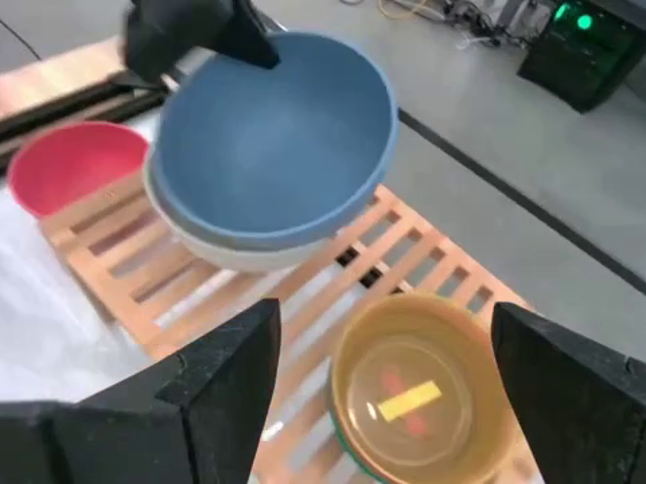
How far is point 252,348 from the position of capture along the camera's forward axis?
84 mm

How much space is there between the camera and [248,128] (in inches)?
12.84

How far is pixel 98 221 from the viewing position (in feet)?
1.181

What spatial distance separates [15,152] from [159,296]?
0.397 meters

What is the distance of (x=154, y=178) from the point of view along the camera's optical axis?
0.899ft

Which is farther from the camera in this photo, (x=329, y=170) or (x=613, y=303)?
(x=613, y=303)

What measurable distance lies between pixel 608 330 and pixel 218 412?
192.0 cm

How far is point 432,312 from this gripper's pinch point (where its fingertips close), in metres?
0.195

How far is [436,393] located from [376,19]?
275.3 centimetres

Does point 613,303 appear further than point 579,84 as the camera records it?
No

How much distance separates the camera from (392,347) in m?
0.300

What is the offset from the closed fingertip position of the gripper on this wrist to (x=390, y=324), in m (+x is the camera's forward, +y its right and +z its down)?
(0.187, 0.029, 0.038)

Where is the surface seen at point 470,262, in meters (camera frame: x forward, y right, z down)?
(0.387, 0.134, 0.019)

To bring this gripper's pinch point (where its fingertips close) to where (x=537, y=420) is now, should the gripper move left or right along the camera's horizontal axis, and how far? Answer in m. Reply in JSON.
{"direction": "right", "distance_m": 0.025}

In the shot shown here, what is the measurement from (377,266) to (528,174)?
6.345ft

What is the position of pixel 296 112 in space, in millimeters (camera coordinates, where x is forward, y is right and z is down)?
(324, -19, -96)

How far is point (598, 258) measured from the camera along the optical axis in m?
1.801

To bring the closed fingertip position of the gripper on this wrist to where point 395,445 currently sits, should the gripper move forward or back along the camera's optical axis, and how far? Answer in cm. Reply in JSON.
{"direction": "forward", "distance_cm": 16.3}

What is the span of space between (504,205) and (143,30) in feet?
6.264

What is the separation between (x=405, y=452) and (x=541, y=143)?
230.0 centimetres

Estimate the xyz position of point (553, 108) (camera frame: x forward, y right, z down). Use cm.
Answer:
(239.2, 131.9, -76.6)

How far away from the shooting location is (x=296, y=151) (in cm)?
32.4

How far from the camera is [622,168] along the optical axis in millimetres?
2182

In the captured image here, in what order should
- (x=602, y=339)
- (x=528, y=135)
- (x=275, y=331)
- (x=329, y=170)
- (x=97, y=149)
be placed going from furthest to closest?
(x=528, y=135), (x=602, y=339), (x=97, y=149), (x=329, y=170), (x=275, y=331)

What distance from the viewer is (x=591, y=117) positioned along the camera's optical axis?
2403 millimetres

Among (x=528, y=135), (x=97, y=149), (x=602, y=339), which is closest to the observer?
(x=97, y=149)
